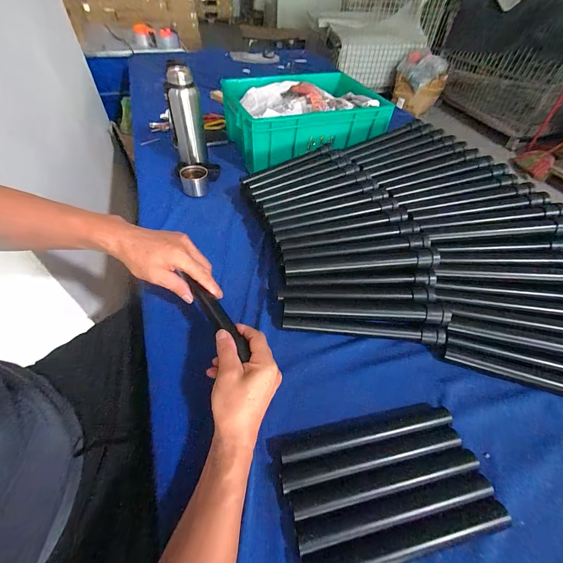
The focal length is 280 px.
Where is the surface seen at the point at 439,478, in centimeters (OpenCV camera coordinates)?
(17.7, 22.0, 31.6)

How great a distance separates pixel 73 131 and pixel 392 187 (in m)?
1.536

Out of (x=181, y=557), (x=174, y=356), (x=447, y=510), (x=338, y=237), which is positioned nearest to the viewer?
(x=181, y=557)

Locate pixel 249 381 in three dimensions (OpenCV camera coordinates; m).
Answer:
(-0.035, 0.108, 0.306)

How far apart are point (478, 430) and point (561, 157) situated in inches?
103.78

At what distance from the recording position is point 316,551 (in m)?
0.273

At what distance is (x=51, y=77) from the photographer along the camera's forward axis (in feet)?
4.033

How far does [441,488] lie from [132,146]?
1.632 m

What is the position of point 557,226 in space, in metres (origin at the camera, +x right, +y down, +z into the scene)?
(0.460, -0.091, 0.471)

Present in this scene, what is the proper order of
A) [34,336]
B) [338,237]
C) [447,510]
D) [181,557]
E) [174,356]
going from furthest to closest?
[34,336] > [338,237] > [174,356] > [447,510] > [181,557]

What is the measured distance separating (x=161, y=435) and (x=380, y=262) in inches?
16.14

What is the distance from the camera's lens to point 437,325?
1.395 feet

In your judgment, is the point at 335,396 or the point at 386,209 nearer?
the point at 335,396

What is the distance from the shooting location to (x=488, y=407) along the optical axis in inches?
15.20

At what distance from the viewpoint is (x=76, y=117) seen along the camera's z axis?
1.332 metres

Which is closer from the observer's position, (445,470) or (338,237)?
(445,470)

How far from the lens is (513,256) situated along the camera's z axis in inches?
18.75

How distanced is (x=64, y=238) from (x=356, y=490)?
17.90 inches

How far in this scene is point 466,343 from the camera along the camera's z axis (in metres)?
0.428

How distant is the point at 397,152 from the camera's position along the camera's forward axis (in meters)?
0.658

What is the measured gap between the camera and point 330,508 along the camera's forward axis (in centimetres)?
29.4

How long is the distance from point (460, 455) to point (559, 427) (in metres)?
0.163
